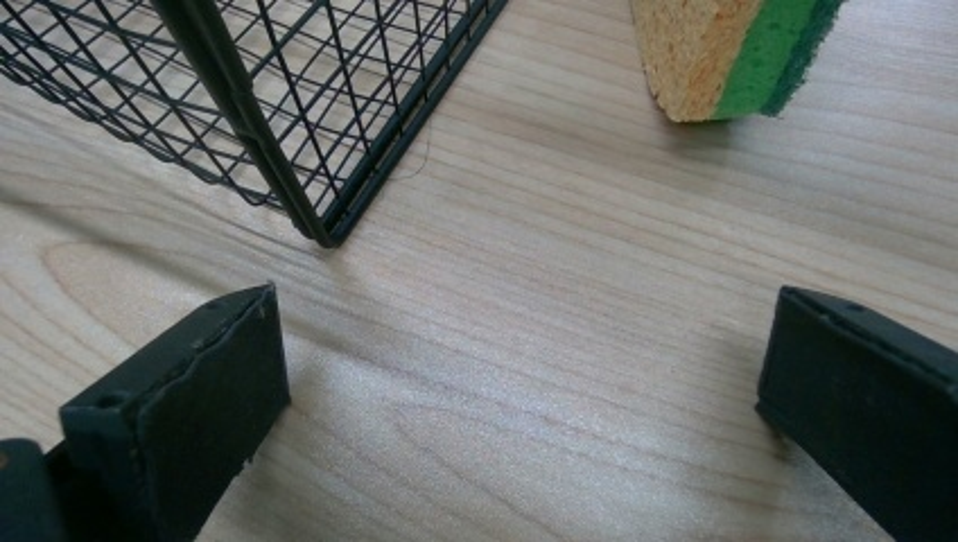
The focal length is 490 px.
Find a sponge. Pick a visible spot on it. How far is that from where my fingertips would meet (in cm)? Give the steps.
Where the fingertips would meet: at (516, 308), depth ≈ 11.2 cm
Sponge: at (726, 48), depth ≈ 10.1 cm
Ahead = object depth − fingertip depth = 10.1 − 11.2 = -1.1 cm
Right of the fingertips ≈ 4.3 cm
Down from the fingertips ≈ -5.5 cm
Total distance = √(ahead² + right² + down²) = √((-1.1)² + 4.3² + (-5.5)²) = 7.1 cm
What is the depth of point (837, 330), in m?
0.070
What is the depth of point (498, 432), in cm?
9.2
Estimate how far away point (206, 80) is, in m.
0.065
